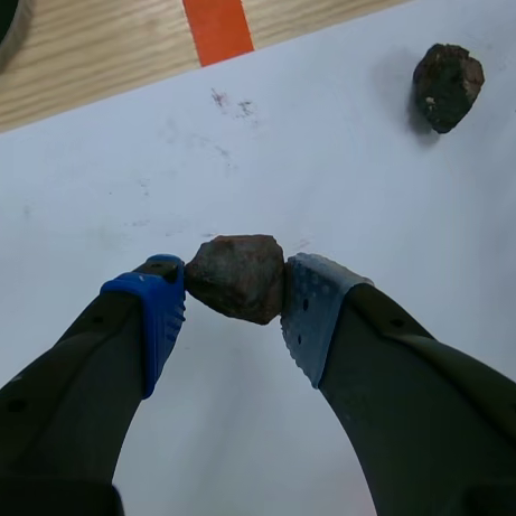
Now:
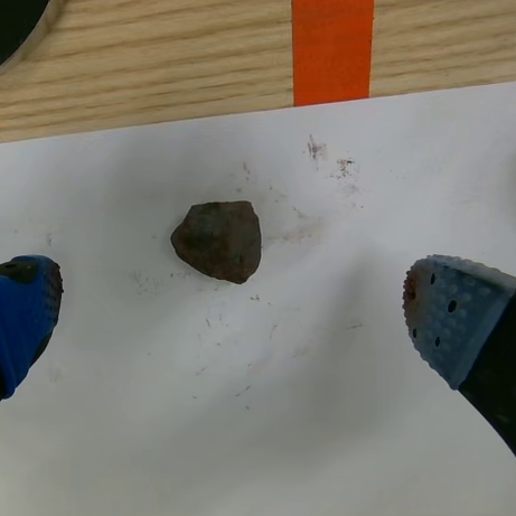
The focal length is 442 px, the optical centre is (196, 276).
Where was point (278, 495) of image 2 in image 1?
[285, 456]
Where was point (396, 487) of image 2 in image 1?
hidden
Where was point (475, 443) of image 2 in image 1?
hidden
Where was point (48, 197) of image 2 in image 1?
[29, 174]
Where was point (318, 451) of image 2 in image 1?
[310, 393]
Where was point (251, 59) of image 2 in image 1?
[162, 43]
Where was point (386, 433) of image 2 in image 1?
hidden
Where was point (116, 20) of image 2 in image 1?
[64, 34]
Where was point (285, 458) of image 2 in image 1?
[281, 406]
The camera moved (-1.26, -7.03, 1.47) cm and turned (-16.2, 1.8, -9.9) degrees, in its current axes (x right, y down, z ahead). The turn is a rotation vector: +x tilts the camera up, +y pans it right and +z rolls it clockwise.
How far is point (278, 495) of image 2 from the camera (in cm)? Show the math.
In image 1: (285, 456)
Lens distortion: small
With the camera's turn undone = (285, 456) rotated by (16.2, -1.8, 9.9) degrees = (245, 332)
Disparity in y = 332 - 495 = -163 px
Pixels from centre = 332 - 276 = 56 px
Depth = (focal length · move down - pixels from centre · move ahead) / disparity = (442 · (-7.03) - 56 · 1.47) / (-163) = (-3107.26 - 82.32) / (-163) = -3189.58 / (-163) = 19.6 cm
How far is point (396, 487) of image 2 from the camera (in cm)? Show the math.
In image 1: hidden, so can't triangulate
Depth by eye ≈ 19.3 cm
